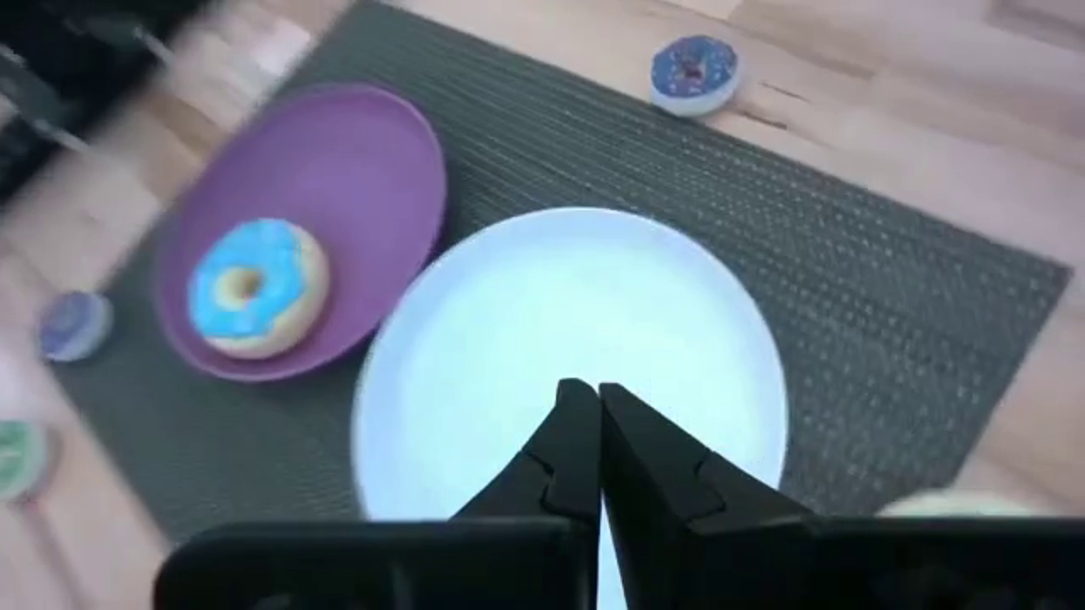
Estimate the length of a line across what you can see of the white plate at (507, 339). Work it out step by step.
Physical size ≈ 19.4 cm
Edge pixels: (360, 377), (772, 336)
Apparent size = √((772 − 360)² + (377 − 336)²) = 414 px
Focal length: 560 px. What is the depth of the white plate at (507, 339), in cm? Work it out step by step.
Distance from the camera = focal length × physical size / apparent size = 560 × 19.4 / 414 = 26.2 cm
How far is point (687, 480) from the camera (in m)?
0.067
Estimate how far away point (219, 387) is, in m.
0.335
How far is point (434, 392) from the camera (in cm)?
28.2
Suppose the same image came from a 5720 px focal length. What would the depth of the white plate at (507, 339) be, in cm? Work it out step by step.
Distance from the camera = focal length × physical size / apparent size = 5720 × 19.4 / 414 = 268.0 cm
